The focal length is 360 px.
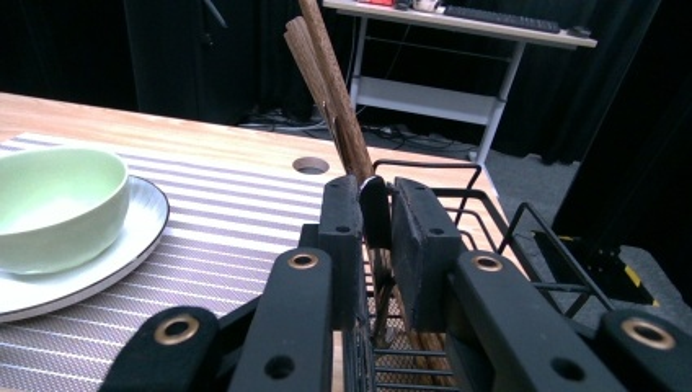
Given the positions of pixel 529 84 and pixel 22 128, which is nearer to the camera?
pixel 22 128

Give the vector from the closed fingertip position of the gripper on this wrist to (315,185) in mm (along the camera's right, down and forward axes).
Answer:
(-45, -20, 331)

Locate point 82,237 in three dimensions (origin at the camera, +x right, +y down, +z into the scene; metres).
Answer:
(-0.191, 0.030, 0.256)

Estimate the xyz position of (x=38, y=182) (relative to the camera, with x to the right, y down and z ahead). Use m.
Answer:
(-0.272, -0.012, 0.312)

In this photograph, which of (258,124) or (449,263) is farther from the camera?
(258,124)

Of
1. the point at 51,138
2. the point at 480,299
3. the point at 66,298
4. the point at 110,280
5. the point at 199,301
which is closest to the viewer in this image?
the point at 480,299

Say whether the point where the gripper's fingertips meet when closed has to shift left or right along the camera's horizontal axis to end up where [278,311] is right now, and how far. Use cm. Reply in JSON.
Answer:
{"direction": "left", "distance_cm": 1.9}

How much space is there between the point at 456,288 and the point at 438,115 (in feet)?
6.205

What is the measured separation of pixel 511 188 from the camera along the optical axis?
1.808 metres

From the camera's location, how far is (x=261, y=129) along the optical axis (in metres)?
2.016

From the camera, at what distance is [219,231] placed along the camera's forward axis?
354 mm

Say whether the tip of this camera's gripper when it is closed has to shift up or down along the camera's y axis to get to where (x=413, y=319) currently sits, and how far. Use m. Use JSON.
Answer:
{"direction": "down", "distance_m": 0.022}

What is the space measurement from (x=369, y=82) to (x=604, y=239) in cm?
122.4

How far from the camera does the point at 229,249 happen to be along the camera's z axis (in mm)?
335

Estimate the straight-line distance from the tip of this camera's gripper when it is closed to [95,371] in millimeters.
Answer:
234

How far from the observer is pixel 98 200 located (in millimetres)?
327

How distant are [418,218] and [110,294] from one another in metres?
0.291

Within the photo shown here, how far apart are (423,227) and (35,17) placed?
160.3 cm

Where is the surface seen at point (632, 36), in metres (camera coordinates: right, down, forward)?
(1.396, -0.773, 1.708)

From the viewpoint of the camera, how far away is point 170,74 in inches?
58.06

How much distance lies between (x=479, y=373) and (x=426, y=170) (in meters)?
0.466

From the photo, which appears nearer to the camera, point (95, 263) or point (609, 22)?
point (95, 263)

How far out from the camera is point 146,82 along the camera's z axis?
4.531 feet

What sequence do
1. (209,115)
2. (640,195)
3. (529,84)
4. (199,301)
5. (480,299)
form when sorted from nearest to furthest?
(480,299), (199,301), (640,195), (209,115), (529,84)

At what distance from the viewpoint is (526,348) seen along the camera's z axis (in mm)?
50

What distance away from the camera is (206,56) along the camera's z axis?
59.10 inches

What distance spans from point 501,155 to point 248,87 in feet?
5.032
